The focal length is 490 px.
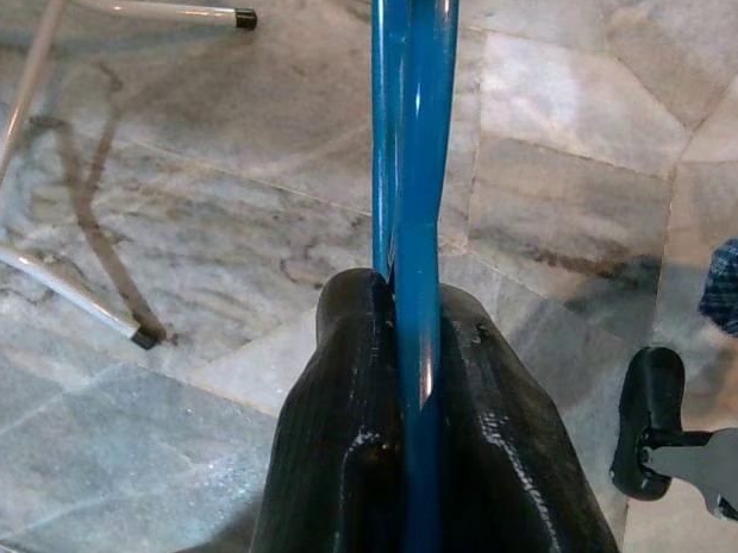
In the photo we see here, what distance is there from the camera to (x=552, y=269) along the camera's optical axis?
2.174ft

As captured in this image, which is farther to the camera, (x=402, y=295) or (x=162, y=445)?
(x=162, y=445)

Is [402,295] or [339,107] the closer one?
[402,295]

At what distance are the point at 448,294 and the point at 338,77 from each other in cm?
70.1

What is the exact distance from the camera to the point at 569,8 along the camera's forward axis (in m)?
0.703

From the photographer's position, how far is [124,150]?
72.7 cm

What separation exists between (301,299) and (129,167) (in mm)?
331

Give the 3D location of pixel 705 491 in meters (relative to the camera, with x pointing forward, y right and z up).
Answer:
(0.488, 0.338, -0.217)

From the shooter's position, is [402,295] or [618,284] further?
[618,284]

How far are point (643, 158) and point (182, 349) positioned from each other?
27.54 inches

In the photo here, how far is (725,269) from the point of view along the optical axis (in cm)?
47.1

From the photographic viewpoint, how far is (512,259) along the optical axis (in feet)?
2.188

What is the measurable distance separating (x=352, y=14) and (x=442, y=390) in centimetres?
77.0

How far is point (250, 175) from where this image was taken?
0.707m

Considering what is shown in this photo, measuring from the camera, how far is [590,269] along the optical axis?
660 millimetres

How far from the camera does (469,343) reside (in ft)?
0.220

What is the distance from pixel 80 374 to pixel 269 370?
27.7 centimetres

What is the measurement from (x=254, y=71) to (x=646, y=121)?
1.875 feet

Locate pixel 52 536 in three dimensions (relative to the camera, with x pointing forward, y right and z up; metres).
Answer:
(0.677, -0.438, -0.361)

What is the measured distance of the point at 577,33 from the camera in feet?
2.290

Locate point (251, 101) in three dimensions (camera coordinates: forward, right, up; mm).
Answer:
(718, -173, 259)
